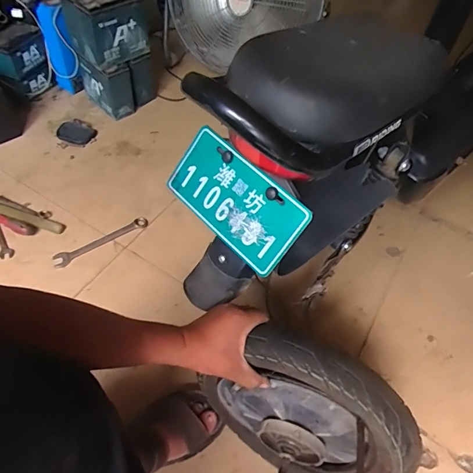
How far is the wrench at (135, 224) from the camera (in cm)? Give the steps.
Edges: (54, 264), (148, 222)
Actual size parallel to the image plane ~ 25.7 cm
Size in the image = sqrt((148 - 54)**2 + (264 - 222)**2) = 103 px
Focal length ~ 390 px
Depth = focal length * actual size / size in the image = 390 * 25.7 / 103 = 97.3 cm
